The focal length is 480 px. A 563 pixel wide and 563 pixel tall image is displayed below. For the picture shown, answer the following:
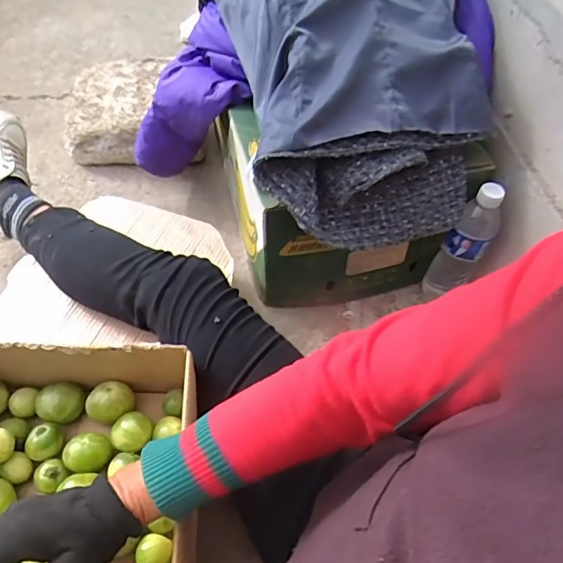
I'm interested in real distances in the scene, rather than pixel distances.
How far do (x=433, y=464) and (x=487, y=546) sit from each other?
0.178 ft

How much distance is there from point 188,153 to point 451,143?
1.503 feet

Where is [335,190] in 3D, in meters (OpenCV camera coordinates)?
(0.067, -0.113, 0.592)

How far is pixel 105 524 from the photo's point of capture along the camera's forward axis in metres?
0.350

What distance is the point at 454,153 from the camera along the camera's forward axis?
2.093 feet

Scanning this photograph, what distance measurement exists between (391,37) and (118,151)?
583 millimetres

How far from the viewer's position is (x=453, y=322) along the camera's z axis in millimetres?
302

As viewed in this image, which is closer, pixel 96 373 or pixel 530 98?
pixel 96 373

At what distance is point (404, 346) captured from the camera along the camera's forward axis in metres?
0.332

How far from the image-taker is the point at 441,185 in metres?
0.647

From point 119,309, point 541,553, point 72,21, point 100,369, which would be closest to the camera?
point 541,553

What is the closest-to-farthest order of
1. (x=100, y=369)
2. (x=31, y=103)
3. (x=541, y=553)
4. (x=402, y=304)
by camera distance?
(x=541, y=553) → (x=100, y=369) → (x=402, y=304) → (x=31, y=103)

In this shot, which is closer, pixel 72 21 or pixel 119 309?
pixel 119 309

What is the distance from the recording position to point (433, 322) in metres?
0.320

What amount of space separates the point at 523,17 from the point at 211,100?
44.5 centimetres

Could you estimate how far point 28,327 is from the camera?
0.657 meters

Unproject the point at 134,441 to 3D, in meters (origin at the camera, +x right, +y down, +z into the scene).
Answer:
(-0.155, 0.168, 0.498)

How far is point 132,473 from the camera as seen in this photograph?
0.387m

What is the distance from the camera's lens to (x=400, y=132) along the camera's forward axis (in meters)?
0.570

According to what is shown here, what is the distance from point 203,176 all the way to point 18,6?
912 millimetres

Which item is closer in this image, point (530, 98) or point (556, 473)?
point (556, 473)

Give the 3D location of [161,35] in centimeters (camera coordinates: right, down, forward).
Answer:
(-31.8, -65.2, 126.9)

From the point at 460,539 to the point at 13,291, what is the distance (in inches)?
26.35
